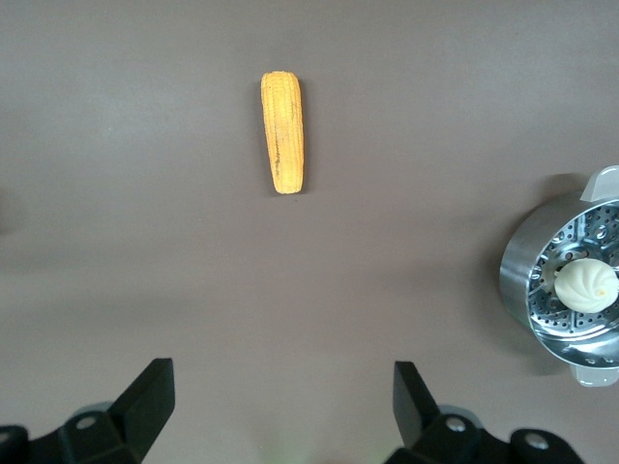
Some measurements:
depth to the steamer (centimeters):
48.0
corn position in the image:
[284, 131]
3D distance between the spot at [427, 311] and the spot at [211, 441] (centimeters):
42.2
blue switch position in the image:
no blue switch visible
